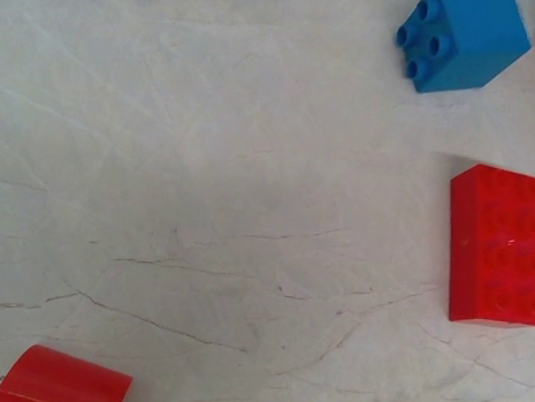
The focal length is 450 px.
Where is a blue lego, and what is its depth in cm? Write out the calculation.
Location: (463, 33)
Endpoints: (397, 41), (524, 30)
Size in the image = sqrt((524 - 397)^2 + (41 - 30)^2) = 127 px
True size ≈ 5.2 cm
Distance from the camera = focal length * true size / size in the image = 450 * 5.2 / 127 = 18.4 cm
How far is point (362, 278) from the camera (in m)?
0.179
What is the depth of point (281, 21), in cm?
19.0
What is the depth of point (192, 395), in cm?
15.2
